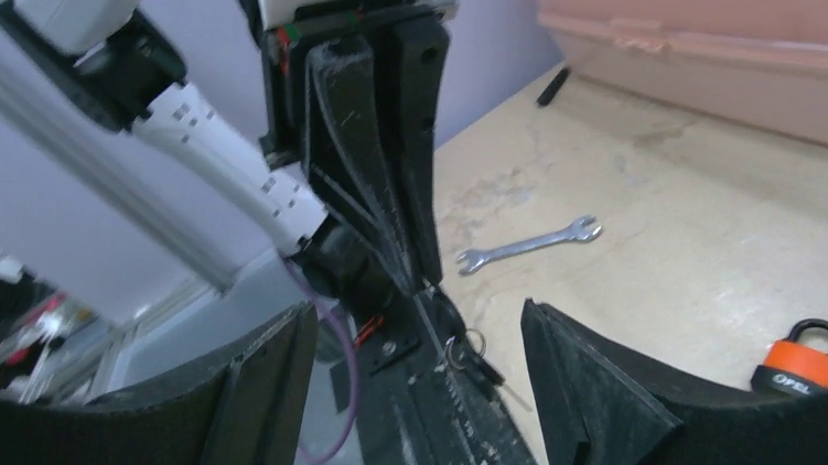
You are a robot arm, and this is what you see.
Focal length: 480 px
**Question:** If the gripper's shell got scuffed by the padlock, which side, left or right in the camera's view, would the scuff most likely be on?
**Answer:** right

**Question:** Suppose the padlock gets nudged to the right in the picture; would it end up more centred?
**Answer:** no

